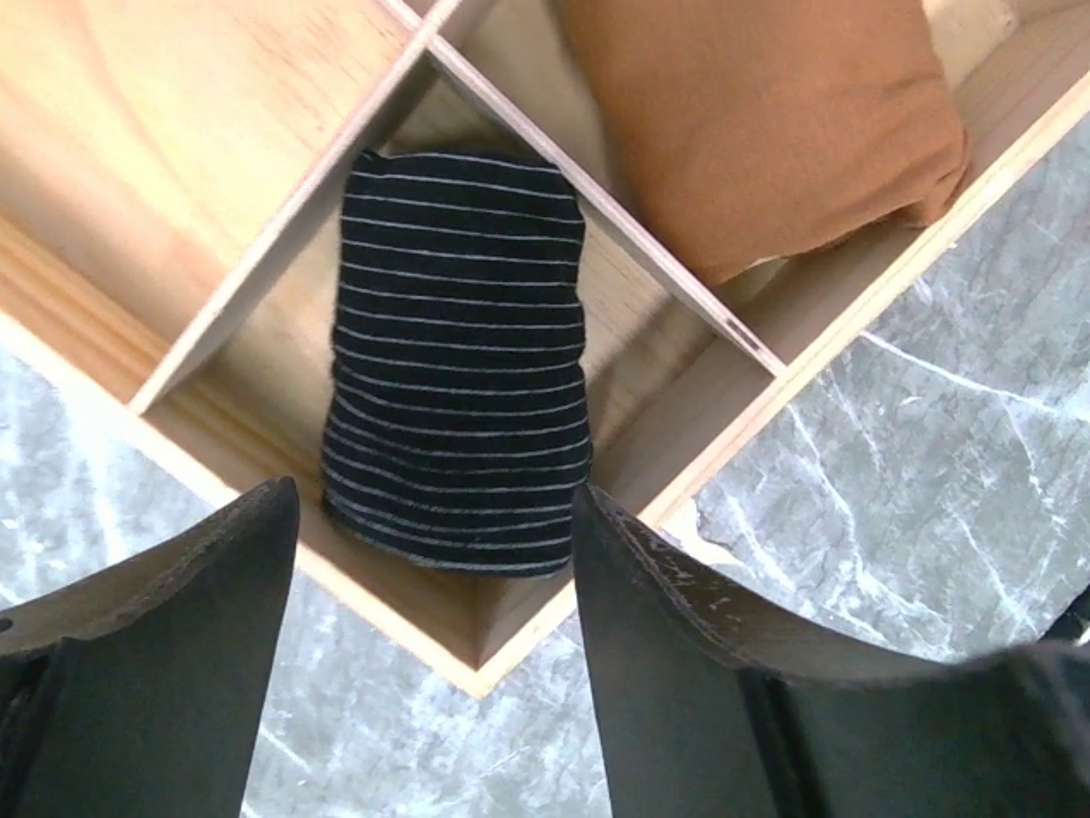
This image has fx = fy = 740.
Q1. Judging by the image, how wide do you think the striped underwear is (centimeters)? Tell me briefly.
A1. Just about 5.9 cm.

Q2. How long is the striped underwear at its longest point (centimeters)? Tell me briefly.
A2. Best guess, 9.3 cm.

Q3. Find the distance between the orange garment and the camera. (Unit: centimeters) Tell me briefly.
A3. About 15.4 cm from the camera.

